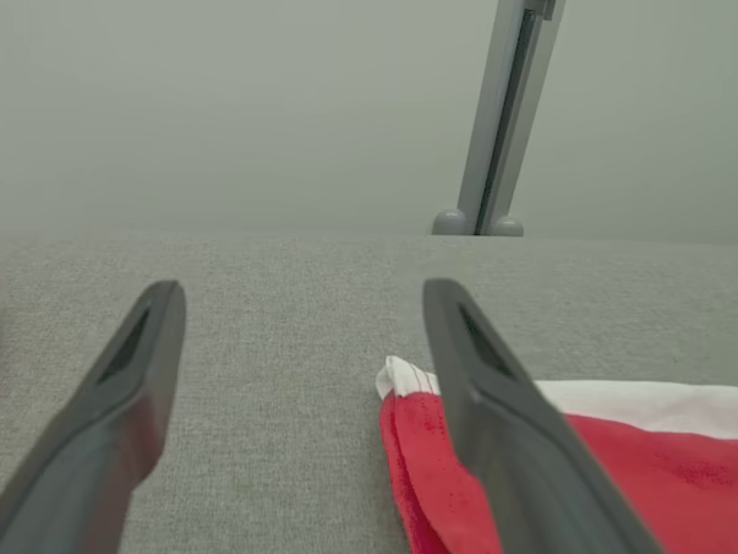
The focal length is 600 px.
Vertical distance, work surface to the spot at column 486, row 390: 12.7 cm.
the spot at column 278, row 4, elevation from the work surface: 12.0 cm.
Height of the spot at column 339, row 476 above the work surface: 0.0 cm.
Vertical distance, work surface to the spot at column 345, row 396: 0.0 cm.
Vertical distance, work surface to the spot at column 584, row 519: 12.6 cm.
